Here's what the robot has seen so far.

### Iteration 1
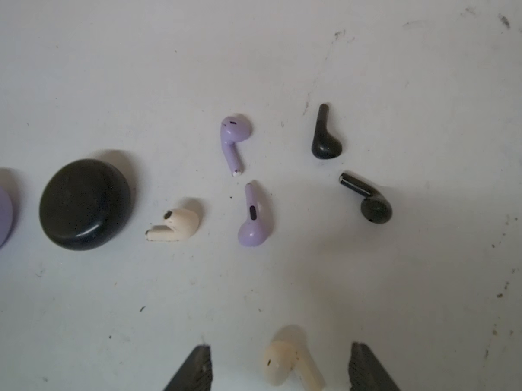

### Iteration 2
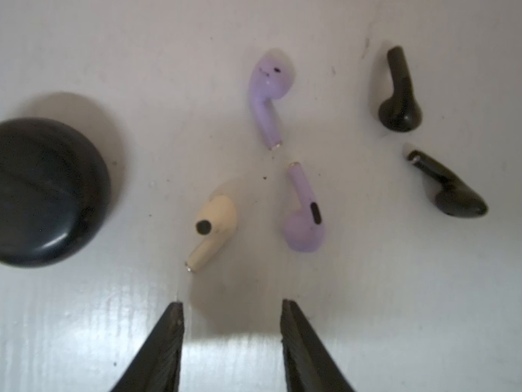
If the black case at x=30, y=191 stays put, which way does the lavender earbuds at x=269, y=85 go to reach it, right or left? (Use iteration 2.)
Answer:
Left
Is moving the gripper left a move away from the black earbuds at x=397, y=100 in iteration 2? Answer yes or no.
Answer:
Yes
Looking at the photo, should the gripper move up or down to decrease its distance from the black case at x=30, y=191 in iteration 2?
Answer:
Up
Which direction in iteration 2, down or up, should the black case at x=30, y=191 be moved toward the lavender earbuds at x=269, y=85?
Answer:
Up
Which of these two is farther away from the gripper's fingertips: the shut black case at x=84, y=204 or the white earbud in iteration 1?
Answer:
The shut black case
